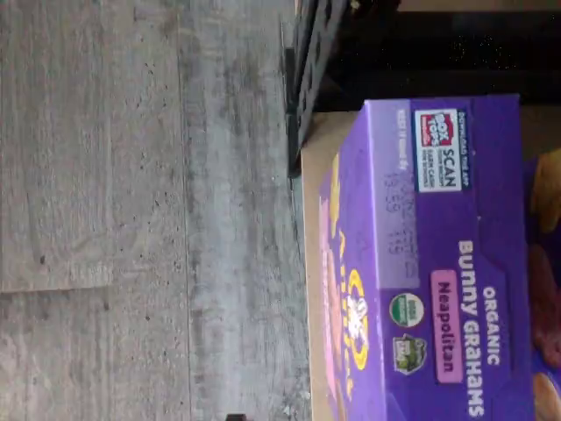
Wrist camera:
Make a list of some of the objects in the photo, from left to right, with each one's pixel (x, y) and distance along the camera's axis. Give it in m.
- black metal shelf: [345, 53]; 0.290 m
- purple cracker box: [423, 246]; 0.154 m

